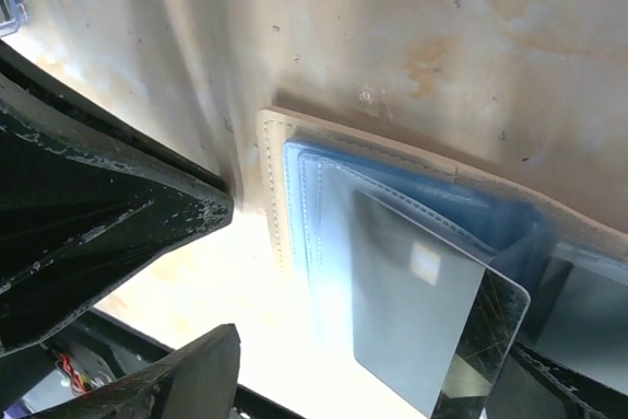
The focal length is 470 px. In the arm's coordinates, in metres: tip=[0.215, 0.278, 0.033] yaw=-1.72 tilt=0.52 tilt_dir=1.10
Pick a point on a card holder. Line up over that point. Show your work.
Card holder: pixel (366, 142)
Going straight down, the gripper lands at: (366, 319)
Gap right in the picture ≈ -0.008 m
Gap up in the picture ≈ 0.054 m
Picture right, in the arm's axes = (cos(yaw), sin(yaw)) = (cos(-1.72), sin(-1.72)) = (-0.149, -0.989)
Picture up, in the arm's axes = (-sin(yaw), cos(yaw)) = (0.989, -0.149)
Move = gap right × picture right + gap up × picture up = -0.008 × (-0.149, -0.989) + 0.054 × (0.989, -0.149) = (0.055, 0.000) m
New position = tip + move = (0.215, 0.278) + (0.055, 0.000) = (0.270, 0.278) m
Length of the move = √(0.055² + 0.000²) = 0.055 m
Lined up before moving (within 0.02 m)? 0.055 ≥ 0.02, so no
